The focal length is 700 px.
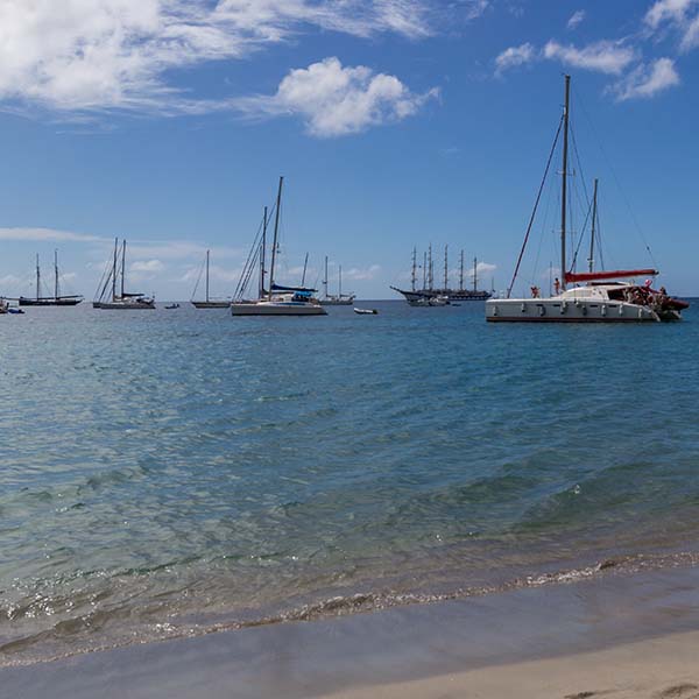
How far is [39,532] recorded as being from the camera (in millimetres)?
9164

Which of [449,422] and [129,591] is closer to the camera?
[129,591]

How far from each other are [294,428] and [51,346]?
39.5m

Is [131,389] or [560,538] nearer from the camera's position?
[560,538]

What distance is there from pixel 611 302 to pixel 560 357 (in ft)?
93.3

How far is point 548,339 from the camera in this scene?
46531 millimetres

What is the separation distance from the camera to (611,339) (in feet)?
152

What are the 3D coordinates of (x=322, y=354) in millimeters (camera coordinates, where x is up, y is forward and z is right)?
(-300, 39875, -1566)

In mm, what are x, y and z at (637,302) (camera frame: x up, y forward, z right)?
(4239, 62625, 25903)

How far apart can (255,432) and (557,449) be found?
686 centimetres

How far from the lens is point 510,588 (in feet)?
23.0

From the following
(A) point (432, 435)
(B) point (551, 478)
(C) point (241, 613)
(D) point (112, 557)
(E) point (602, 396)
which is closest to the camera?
(C) point (241, 613)

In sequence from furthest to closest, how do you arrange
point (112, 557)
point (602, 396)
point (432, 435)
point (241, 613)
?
point (602, 396) > point (432, 435) > point (112, 557) > point (241, 613)

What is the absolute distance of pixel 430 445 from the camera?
1444cm

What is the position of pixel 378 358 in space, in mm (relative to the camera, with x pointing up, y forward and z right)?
(-461, 36812, 1507)

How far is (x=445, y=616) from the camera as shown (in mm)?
6309

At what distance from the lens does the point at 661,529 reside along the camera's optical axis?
9.05 metres

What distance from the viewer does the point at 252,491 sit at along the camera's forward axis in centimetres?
1127

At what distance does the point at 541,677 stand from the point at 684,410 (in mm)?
15816

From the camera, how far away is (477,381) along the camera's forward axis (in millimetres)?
25969

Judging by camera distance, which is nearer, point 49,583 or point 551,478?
point 49,583

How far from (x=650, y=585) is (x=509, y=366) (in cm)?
2440

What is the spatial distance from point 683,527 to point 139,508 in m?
7.56
